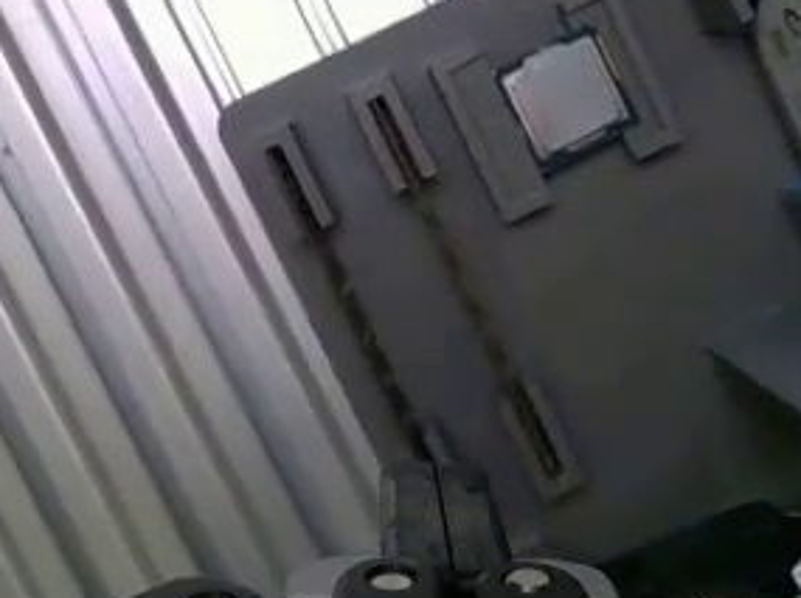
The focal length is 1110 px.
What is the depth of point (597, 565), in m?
0.363
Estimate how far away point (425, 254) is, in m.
0.369
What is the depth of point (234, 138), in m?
0.370
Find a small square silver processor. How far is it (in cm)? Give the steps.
Pixel: (563, 88)
Edge pixels: (518, 119), (611, 73)
Size in pixels = √((611 - 518)² + (119 - 73)²) = 104 px
Physical size ≈ 3.3 cm
Depth = focal length · physical size / size in pixels = 1110 · 3.3 / 104 = 35.2 cm
